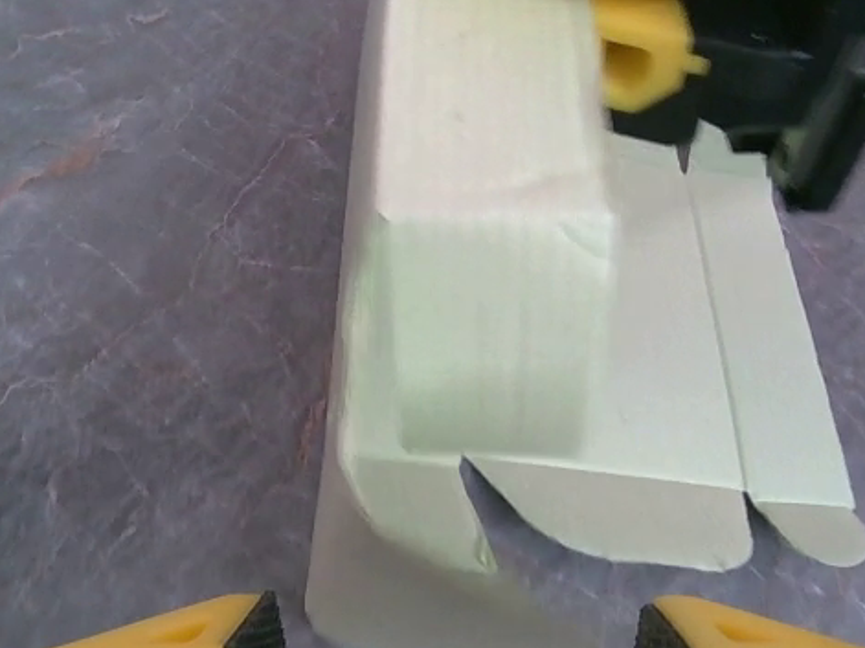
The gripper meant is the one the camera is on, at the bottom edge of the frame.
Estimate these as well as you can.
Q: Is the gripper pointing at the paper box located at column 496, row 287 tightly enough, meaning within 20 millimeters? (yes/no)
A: No.
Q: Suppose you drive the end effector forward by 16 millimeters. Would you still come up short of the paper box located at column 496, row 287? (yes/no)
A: Yes.
